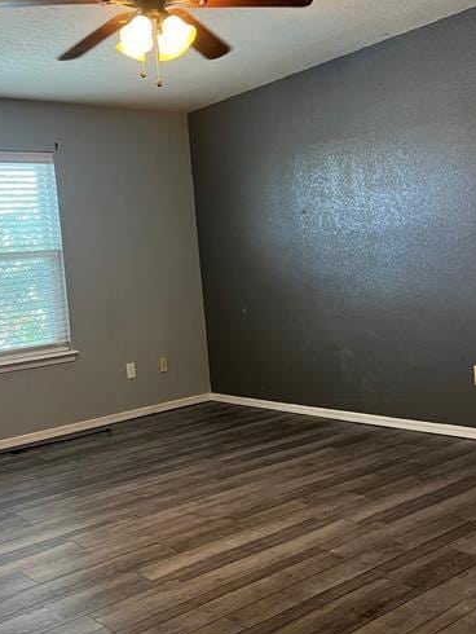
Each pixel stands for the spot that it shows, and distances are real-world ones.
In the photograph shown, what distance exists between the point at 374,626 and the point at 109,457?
2.41m

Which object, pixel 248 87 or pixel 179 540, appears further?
pixel 248 87

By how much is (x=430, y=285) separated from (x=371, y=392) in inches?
32.5

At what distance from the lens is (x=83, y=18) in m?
3.27

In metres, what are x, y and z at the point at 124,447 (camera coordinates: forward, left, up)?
(4.47, 0.72, -0.82)

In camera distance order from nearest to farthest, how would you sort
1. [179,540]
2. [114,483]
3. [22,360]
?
1. [179,540]
2. [114,483]
3. [22,360]

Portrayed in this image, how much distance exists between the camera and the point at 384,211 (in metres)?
4.35

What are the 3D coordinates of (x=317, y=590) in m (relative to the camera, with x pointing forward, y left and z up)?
(2.40, -0.26, -0.91)

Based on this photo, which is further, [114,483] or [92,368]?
[92,368]

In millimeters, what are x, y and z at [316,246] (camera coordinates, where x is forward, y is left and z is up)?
(4791, -526, 478)

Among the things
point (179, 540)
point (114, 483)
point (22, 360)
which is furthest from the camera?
point (22, 360)

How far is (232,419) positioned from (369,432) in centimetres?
105

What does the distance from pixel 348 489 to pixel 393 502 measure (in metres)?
0.27

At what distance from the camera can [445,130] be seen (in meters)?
3.99

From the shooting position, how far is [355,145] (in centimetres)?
445

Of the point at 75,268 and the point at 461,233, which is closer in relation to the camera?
the point at 461,233

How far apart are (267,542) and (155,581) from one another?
49cm

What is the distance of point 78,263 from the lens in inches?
197

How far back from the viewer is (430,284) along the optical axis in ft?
13.7

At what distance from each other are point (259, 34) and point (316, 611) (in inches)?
113

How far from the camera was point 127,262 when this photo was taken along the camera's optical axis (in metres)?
5.29

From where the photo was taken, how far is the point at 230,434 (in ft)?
15.2

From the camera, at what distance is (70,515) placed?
3.29 metres
